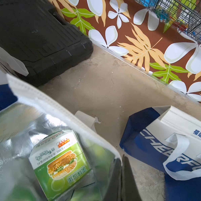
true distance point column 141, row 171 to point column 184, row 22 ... 44 cm.
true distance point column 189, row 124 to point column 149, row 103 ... 31 cm.
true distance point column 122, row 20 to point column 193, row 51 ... 32 cm.
